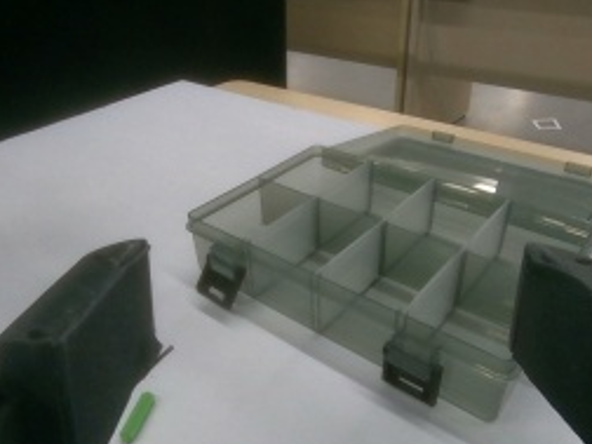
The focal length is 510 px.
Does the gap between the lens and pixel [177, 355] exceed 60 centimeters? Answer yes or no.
No
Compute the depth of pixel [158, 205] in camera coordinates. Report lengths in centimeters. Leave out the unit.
39.8
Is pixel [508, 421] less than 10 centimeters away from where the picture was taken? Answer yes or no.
No
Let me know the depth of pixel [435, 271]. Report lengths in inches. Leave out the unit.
11.0
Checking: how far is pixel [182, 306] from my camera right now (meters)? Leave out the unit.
0.294
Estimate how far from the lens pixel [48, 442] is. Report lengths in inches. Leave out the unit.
2.6
